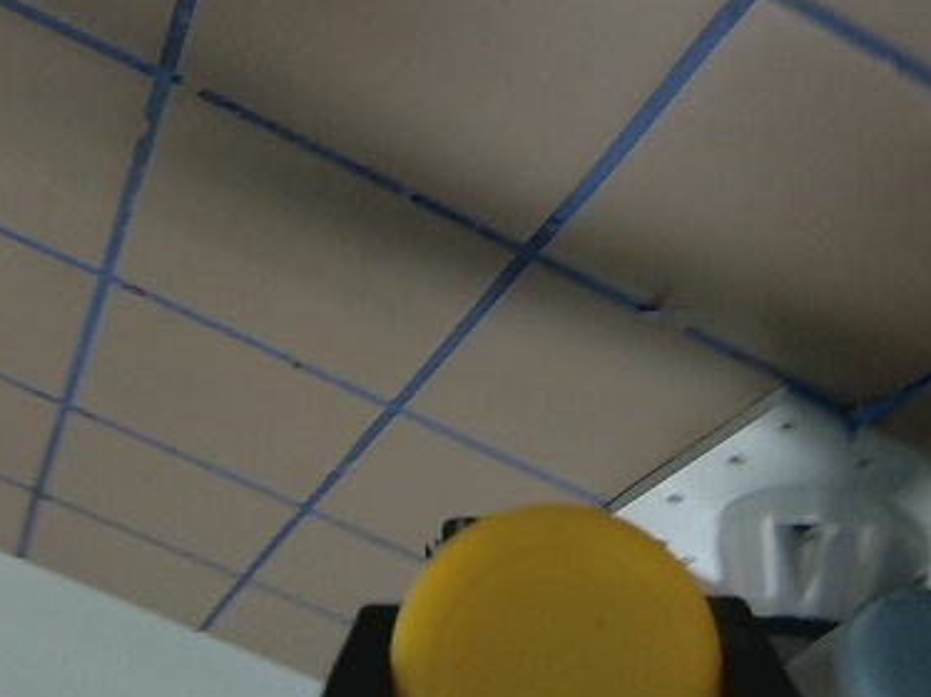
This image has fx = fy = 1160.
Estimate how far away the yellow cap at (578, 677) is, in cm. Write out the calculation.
True span ≈ 3.9 cm
Edge pixels: (394, 677), (720, 677)
Span in pixels = 720 - 394 = 326 px
Depth = focal length · true span / span in pixels = 1160 · 3.9 / 326 = 13.9 cm
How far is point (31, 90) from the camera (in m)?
0.707
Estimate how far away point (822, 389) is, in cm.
73.9
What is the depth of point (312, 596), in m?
1.255
